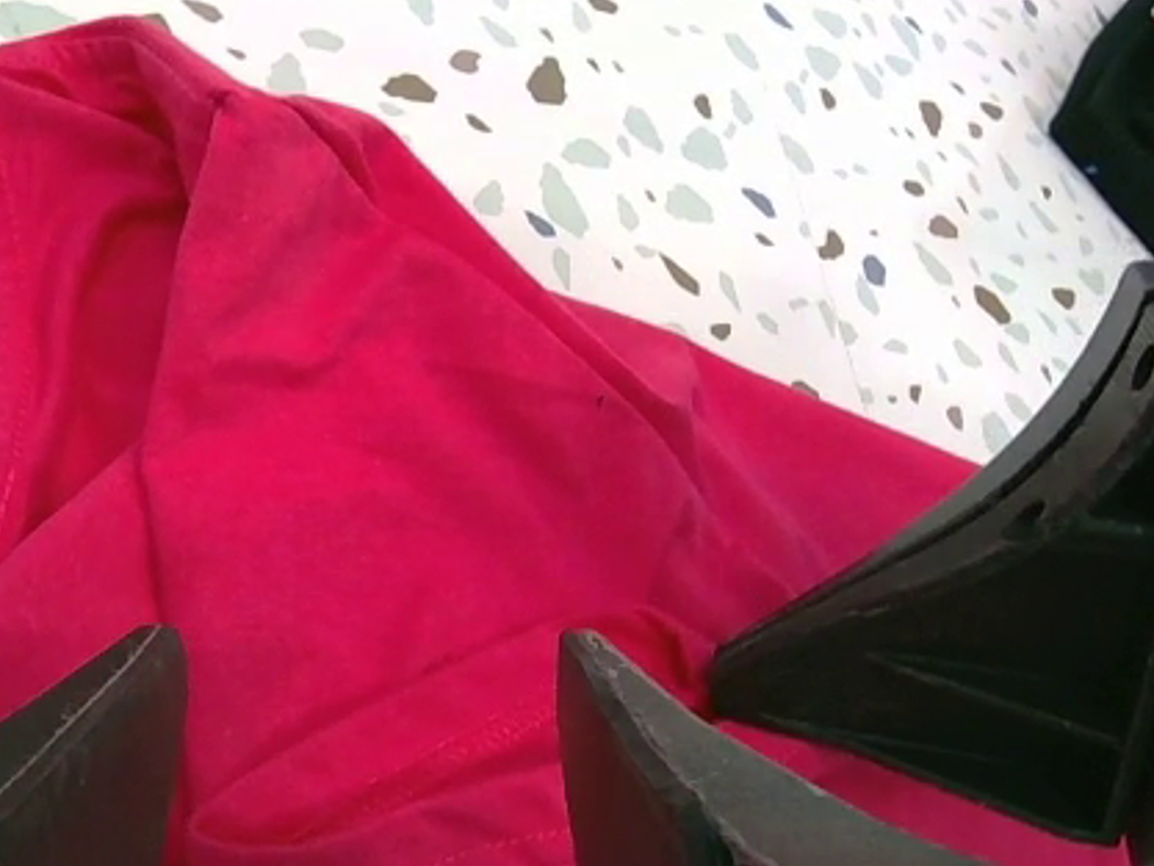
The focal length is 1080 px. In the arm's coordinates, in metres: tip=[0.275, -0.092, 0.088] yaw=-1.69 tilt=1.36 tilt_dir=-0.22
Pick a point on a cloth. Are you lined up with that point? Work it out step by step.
Cloth: pixel (233, 391)
Spot straight below the gripper: (223, 757)
Gap right in the picture ≈ -0.007 m
Gap up in the picture ≈ 0.075 m
Picture right, in the arm's axes = (cos(yaw), sin(yaw)) = (cos(-1.69), sin(-1.69)) = (-0.119, -0.993)
Picture up, in the arm's axes = (-sin(yaw), cos(yaw)) = (0.993, -0.119)
Move = gap right · picture right + gap up · picture up = -0.007 · (-0.119, -0.993) + 0.075 · (0.993, -0.119) = (0.075, -0.002) m
Target = tip + move = (0.275, -0.092) + (0.075, -0.002) = (0.350, -0.094) m
Length of the move = √(0.075² + (-0.002)²) = 0.075 m
Lined up (within 0.02 m)? 0.075 ≥ 0.02, so no
